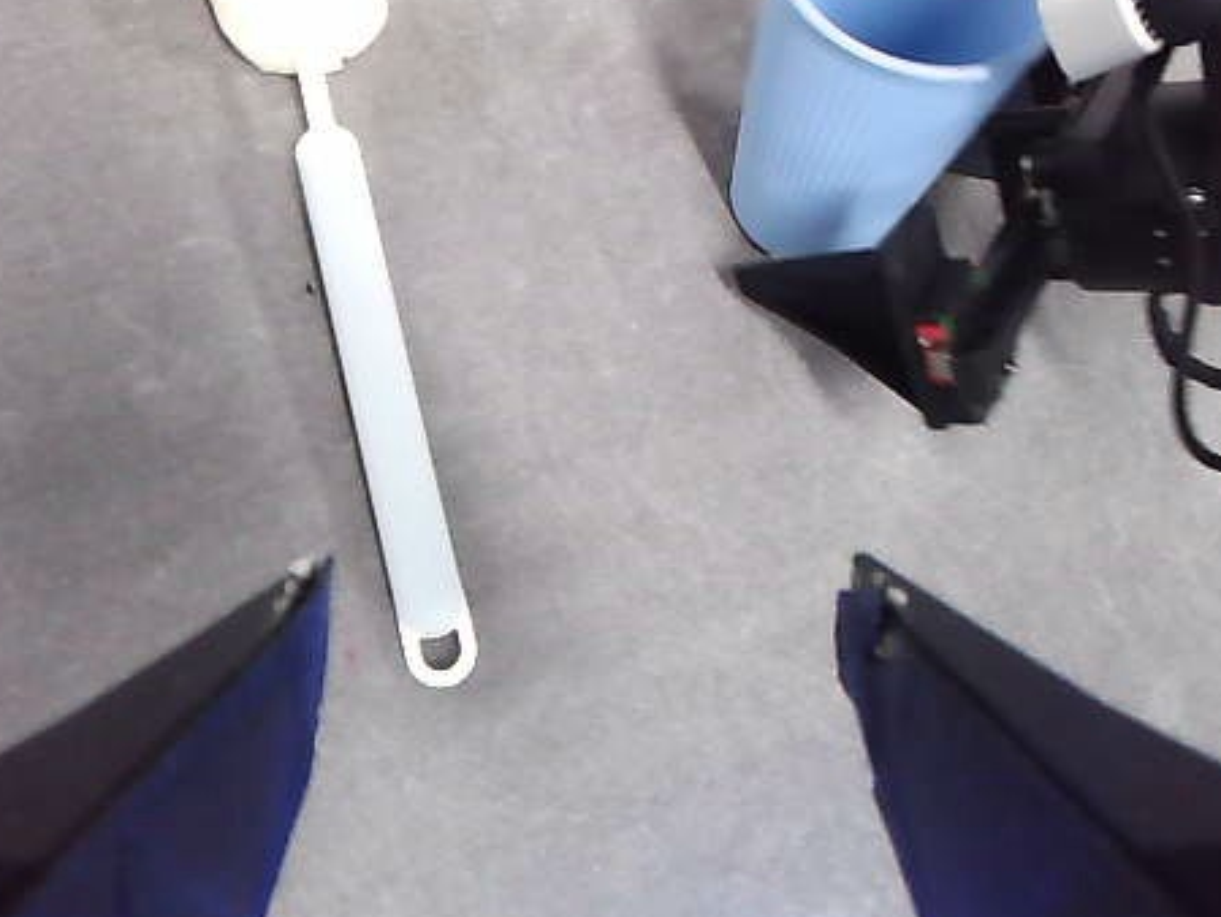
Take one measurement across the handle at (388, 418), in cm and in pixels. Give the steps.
Actual size ≈ 16.7 cm
Endpoints: (323, 123), (447, 684)
Size in the image = √((447 − 323)² + (684 − 123)²) = 575 px
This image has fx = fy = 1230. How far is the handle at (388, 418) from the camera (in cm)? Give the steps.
Depth = focal length × actual size ÷ size in the image = 1230 × 16.7 ÷ 575 = 35.7 cm
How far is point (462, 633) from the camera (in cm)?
33.6
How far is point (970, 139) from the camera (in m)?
0.358
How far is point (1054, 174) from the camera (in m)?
0.330
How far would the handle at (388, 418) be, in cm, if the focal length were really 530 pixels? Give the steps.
Depth = focal length × actual size ÷ size in the image = 530 × 16.7 ÷ 575 = 15.4 cm
